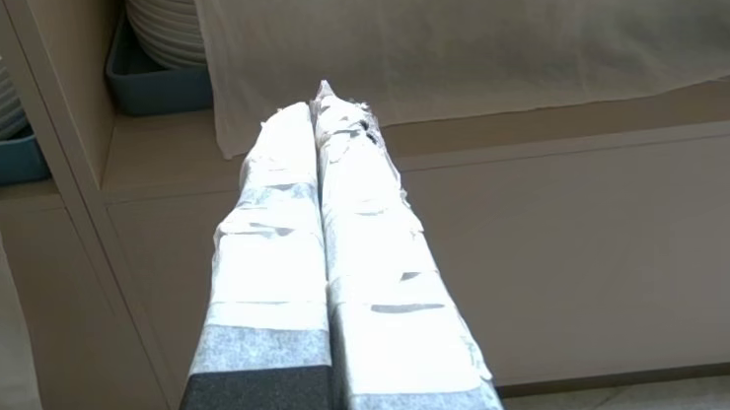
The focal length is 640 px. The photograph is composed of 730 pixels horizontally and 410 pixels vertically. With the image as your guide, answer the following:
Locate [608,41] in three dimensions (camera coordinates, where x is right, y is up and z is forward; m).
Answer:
(0.181, 0.125, 0.508)

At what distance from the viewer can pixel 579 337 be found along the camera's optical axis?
0.674m

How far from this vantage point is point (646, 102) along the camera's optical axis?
1.691ft

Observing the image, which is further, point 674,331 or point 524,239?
point 674,331

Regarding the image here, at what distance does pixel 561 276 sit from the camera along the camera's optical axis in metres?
0.599

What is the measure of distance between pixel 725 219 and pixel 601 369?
0.221m

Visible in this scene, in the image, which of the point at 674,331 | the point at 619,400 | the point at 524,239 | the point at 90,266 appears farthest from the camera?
the point at 619,400

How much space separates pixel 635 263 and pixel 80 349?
0.506 meters

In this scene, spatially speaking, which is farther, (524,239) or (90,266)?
(524,239)

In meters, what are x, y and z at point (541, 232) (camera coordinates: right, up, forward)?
(0.140, -0.020, 0.551)

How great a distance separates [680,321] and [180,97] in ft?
1.713

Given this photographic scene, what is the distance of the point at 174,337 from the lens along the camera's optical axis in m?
0.584

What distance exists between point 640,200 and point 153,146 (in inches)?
15.30

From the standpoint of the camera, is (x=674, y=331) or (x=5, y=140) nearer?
(x=5, y=140)

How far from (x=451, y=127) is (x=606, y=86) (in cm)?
12.5

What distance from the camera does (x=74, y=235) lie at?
47.5 cm

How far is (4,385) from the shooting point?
0.515m

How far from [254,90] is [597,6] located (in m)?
0.264

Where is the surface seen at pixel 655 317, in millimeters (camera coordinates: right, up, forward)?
(271, -105, 666)

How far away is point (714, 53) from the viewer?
0.531 metres

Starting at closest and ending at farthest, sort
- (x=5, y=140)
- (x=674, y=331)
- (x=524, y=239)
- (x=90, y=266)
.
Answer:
1. (x=5, y=140)
2. (x=90, y=266)
3. (x=524, y=239)
4. (x=674, y=331)

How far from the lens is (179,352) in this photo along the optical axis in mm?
603

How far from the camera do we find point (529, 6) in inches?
19.17
